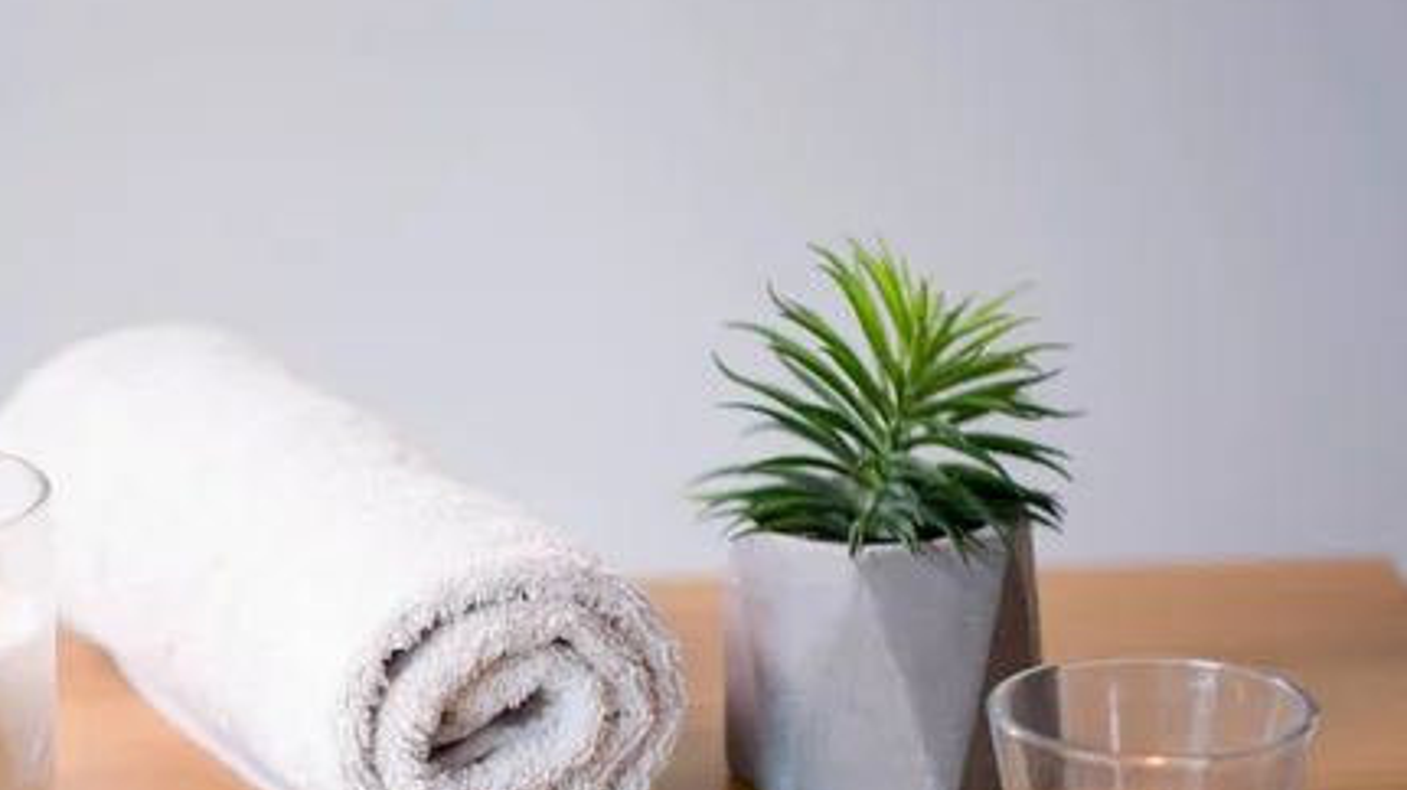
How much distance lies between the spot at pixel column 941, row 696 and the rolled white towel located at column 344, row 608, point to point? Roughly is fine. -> 150 mm
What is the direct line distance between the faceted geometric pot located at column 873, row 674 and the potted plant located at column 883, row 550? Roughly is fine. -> 31 mm
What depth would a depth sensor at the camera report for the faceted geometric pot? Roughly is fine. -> 1053 mm
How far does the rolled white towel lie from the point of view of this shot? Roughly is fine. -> 1028 mm
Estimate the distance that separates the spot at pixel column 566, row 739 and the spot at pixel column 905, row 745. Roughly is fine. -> 89 mm
